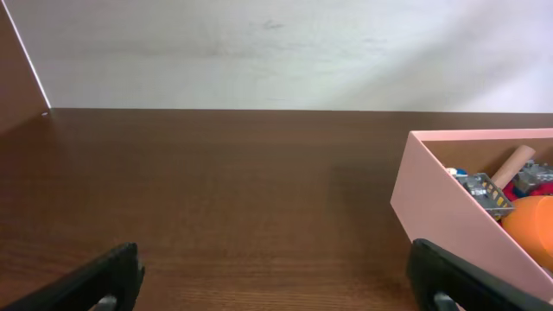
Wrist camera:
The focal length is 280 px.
The orange toy at (529, 223) sits 9 inches from the gripper's fingertips.
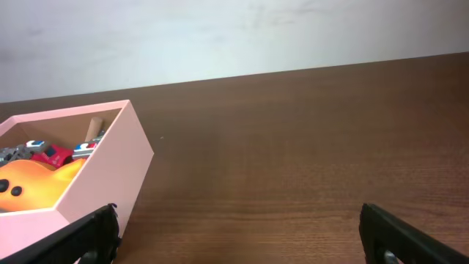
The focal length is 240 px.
The red toy at (56, 156) sits 13 inches from the gripper's fingertips.
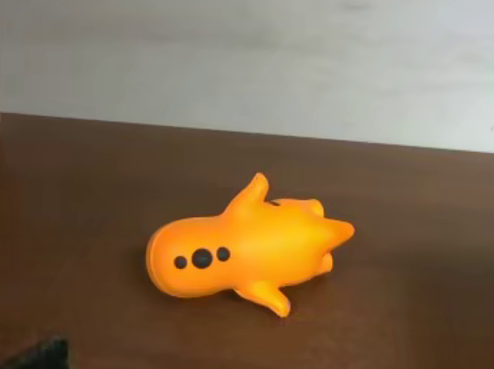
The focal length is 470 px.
The orange toy at (252, 251) sits 9 inches from the gripper's fingertips.
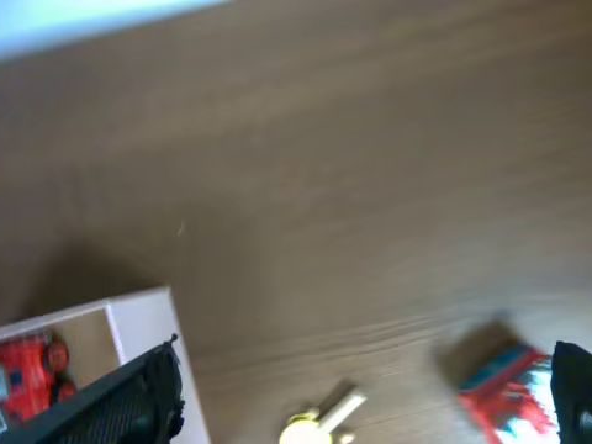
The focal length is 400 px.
The red toy at (31, 357) sits 17 inches from the gripper's fingertips.
